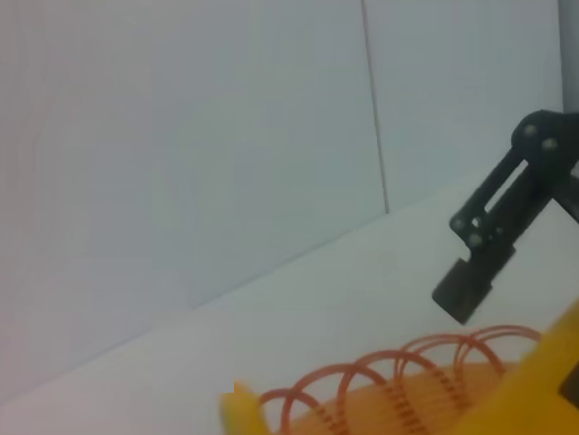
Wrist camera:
Estimate depth: the spot at <185, 37>.
52 cm

How far from the camera would you say the spot at <120, 118> is?
49 cm

Measure how far the spot at <380, 392> and the spot at <174, 282> are from each other.
24 cm

Does the spot at <387, 17> lie farther from the camera than the spot at <171, 367>? Yes or no?
yes

Between the spot at <185, 37> and the spot at <171, 367>, how far is it?
21 cm

In terms of distance from the camera, does the spot at <380, 392> exceed the spot at <33, 332>? Yes or no?
no

What's the depth to the spot at <174, 282>?
54 cm

